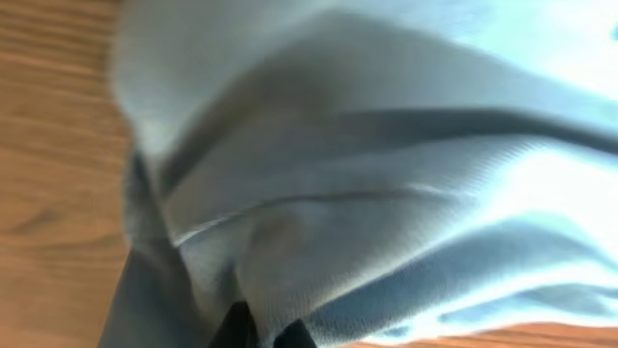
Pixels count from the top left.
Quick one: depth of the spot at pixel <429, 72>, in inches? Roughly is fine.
4
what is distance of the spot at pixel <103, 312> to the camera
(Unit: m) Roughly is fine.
0.20
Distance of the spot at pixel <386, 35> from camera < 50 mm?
no
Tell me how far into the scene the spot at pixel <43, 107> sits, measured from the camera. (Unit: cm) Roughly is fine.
11
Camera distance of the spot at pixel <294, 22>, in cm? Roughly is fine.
9
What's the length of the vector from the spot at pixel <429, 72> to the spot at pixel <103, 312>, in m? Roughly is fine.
0.18
